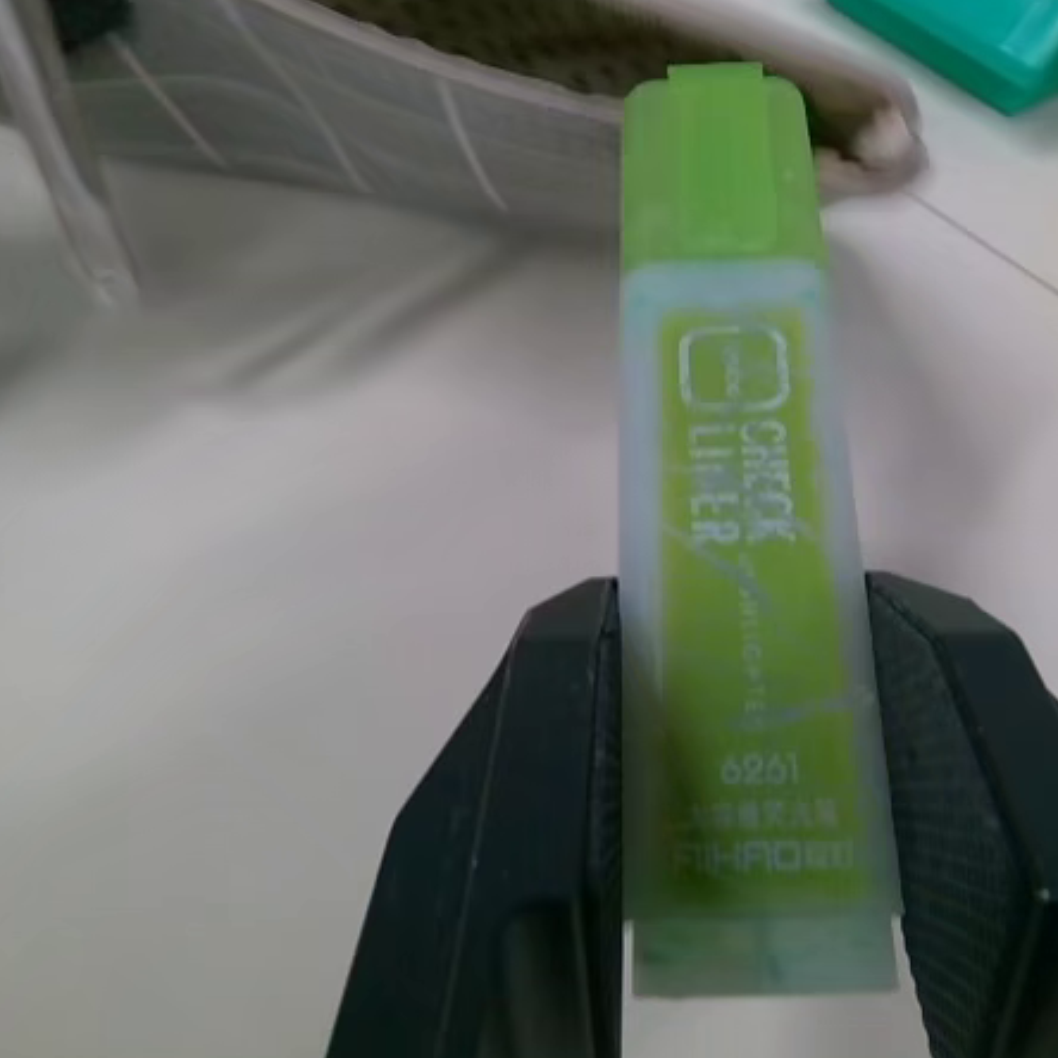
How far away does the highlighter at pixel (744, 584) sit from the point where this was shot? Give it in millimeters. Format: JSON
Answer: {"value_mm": 85}
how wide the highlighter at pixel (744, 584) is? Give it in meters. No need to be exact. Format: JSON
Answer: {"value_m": 0.02}
